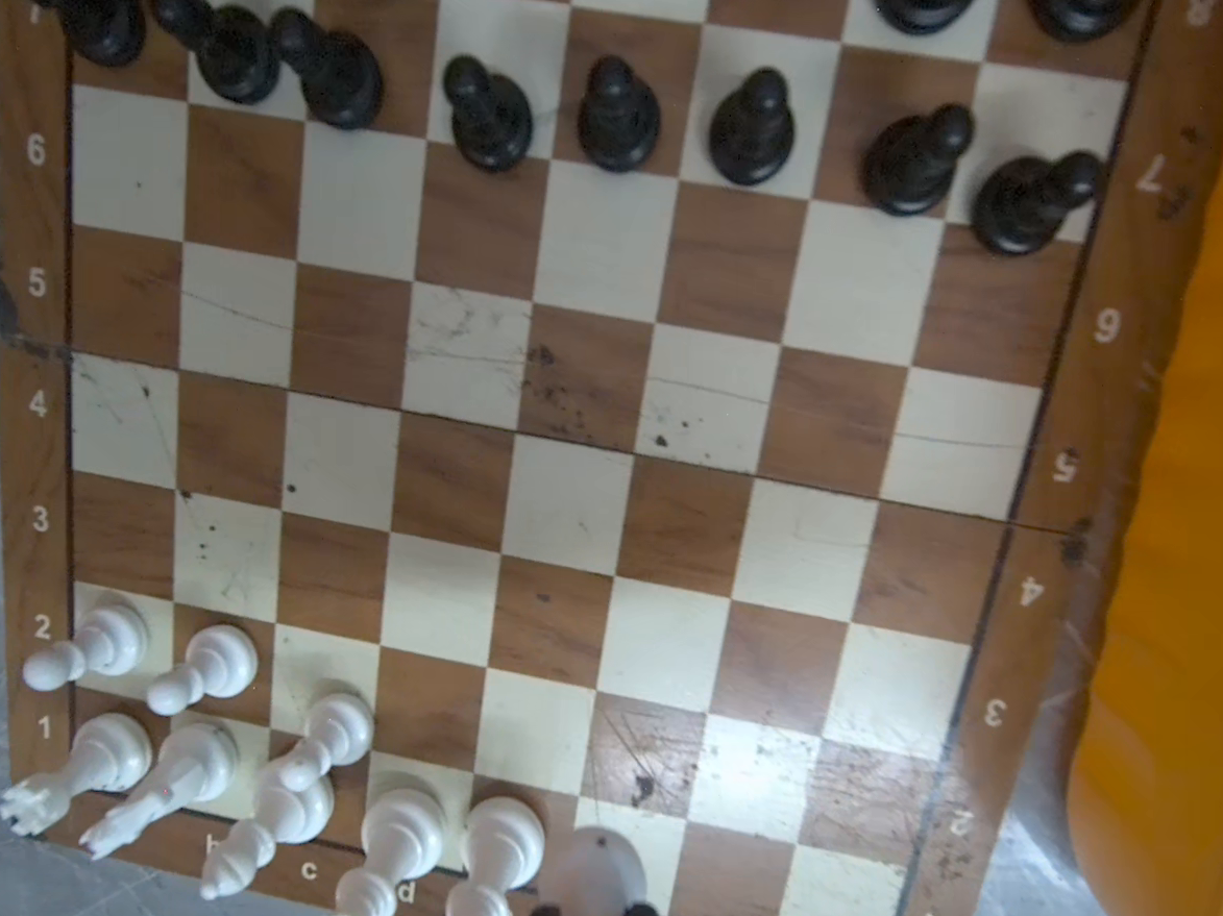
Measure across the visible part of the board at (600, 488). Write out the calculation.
Physical size ≈ 24.4 cm
Opposite edges: (2, 488), (1113, 488)
Apparent size = 1113 - 2 = 1111 px
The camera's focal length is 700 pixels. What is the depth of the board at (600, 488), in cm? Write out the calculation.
Distance from the camera = focal length × physical size / apparent size = 700 × 24.4 / 1111 = 15.4 cm
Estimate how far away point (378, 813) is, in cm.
16.2
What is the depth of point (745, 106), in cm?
11.3
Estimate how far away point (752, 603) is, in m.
0.151
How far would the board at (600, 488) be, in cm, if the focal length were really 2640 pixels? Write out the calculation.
Distance from the camera = focal length × physical size / apparent size = 2640 × 24.4 / 1111 = 58.0 cm
